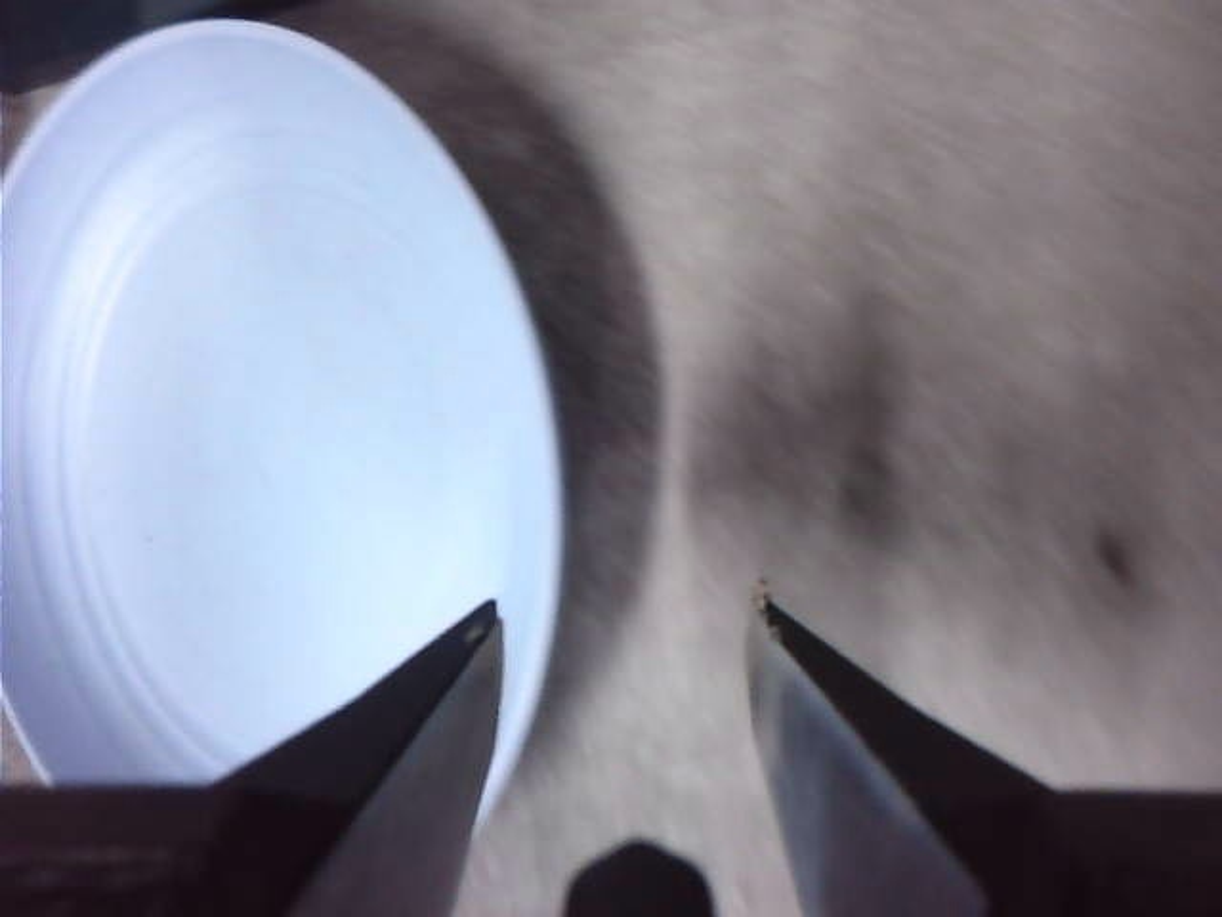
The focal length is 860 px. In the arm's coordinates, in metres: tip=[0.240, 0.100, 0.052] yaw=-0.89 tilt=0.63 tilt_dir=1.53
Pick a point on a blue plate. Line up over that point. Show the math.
Blue plate: at (251, 402)
Spot straight below the gripper: (742, 621)
Offset right in the picture ≈ -0.126 m
Offset up in the picture ≈ 0.044 m
Picture right, in the arm's axes = (cos(yaw), sin(yaw)) = (cos(-0.89), sin(-0.89)) = (0.629, -0.777)
Picture up, in the arm's axes = (-sin(yaw), cos(yaw)) = (0.777, 0.629)
Move = offset right × picture right + offset up × picture up = -0.126 × (0.629, -0.777) + 0.044 × (0.777, 0.629) = (-0.045, 0.126) m
Goal = tip + move = (0.240, 0.100) + (-0.045, 0.126) = (0.195, 0.226) m
Length of the move = √((-0.045)² + 0.126²) = 0.134 m
Lined up already (within 0.02 m)? 0.134 ≥ 0.02, so no
